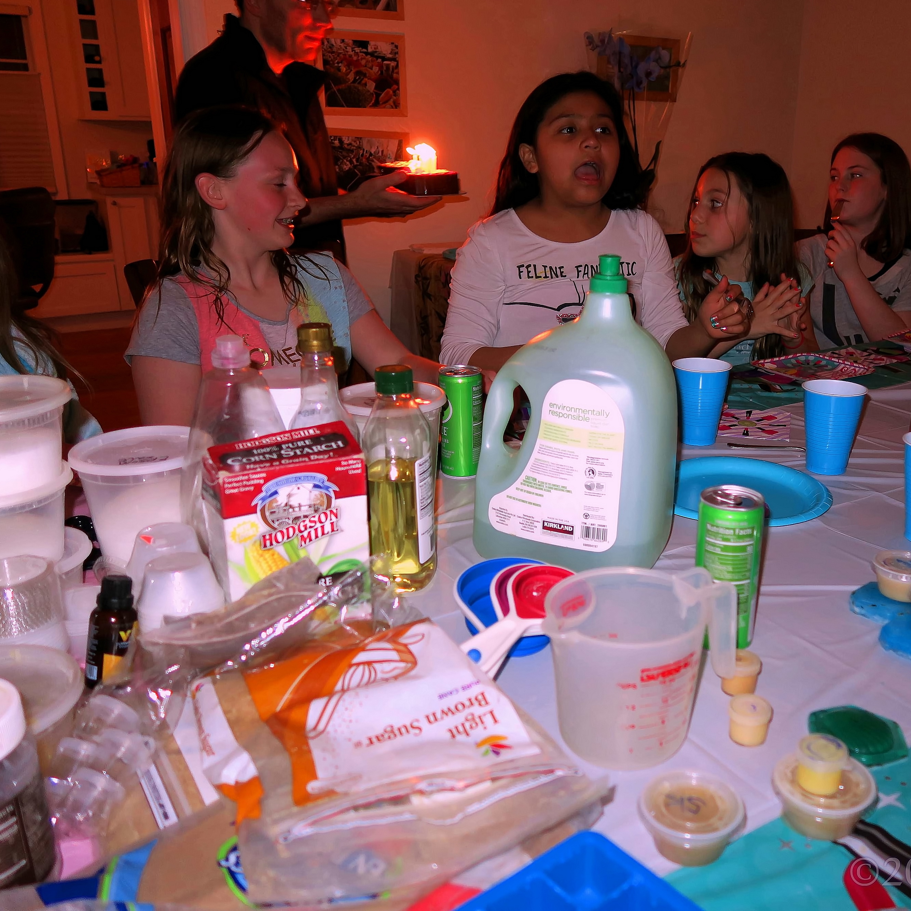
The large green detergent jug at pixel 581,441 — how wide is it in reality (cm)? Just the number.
17.0

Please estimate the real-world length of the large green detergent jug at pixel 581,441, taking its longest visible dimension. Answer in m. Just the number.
0.270

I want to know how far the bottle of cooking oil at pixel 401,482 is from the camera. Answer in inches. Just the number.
31.8

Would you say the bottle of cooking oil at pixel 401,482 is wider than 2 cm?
yes

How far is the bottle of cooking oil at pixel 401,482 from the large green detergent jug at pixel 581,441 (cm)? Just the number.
15.6

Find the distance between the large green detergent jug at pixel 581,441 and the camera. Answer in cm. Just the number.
82.1

